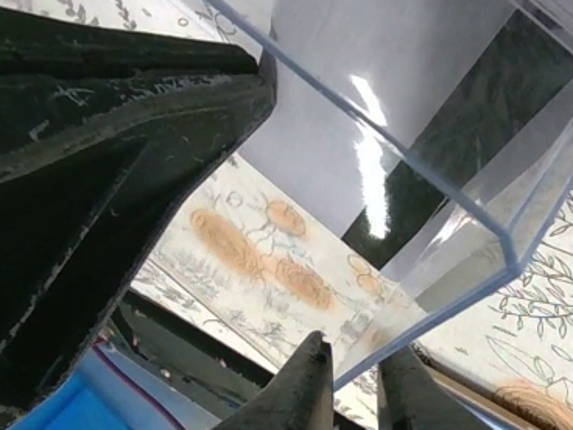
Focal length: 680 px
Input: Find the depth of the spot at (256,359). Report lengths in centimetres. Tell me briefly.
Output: Depth: 38.1 centimeters.
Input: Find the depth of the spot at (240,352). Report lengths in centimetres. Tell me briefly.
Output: Depth: 39.3 centimeters.
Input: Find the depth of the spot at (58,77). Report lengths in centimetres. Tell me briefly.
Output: Depth: 10.9 centimeters.
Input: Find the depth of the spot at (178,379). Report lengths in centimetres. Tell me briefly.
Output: Depth: 52.3 centimeters.
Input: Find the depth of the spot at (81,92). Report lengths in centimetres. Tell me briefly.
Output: Depth: 10.3 centimeters.
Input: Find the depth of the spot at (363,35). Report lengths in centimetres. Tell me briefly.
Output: Depth: 12.4 centimeters.
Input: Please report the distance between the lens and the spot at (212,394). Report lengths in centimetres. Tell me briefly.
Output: Roughly 49.3 centimeters from the viewpoint.
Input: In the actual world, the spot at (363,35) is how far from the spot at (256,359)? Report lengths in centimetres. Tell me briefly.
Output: It's about 28.3 centimeters.
